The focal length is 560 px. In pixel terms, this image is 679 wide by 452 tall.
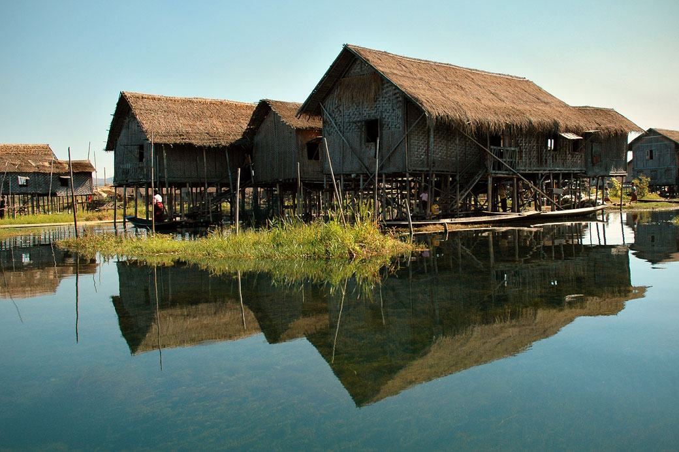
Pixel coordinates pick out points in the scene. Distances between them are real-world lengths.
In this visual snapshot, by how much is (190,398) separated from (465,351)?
2.41 metres

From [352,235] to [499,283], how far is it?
3.57 meters

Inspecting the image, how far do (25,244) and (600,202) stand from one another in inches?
1002

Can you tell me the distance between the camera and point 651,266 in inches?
376

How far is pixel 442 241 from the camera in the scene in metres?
14.1

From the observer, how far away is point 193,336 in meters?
5.91

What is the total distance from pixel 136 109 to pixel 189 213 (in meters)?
4.85

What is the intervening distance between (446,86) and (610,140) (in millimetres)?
10800

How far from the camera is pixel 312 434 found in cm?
360

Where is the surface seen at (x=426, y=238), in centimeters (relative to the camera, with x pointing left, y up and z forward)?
(-227, -33, 1477)

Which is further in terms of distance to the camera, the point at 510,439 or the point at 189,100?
the point at 189,100

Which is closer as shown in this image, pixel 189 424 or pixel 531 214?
pixel 189 424

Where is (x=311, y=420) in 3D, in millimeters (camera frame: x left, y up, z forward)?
(192, -1314, 3807)

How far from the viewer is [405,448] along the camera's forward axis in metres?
3.37

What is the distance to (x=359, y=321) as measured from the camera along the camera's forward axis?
622cm

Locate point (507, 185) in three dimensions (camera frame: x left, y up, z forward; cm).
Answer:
(-710, 172, 2377)

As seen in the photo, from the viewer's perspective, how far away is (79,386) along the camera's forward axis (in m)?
4.55

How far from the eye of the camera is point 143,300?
7.67m

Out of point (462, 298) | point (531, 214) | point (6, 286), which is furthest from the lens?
point (531, 214)

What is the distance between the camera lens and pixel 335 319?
637cm

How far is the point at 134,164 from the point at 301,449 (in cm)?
2313

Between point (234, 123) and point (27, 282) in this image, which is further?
point (234, 123)

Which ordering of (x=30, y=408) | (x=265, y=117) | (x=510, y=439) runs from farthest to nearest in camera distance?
1. (x=265, y=117)
2. (x=30, y=408)
3. (x=510, y=439)
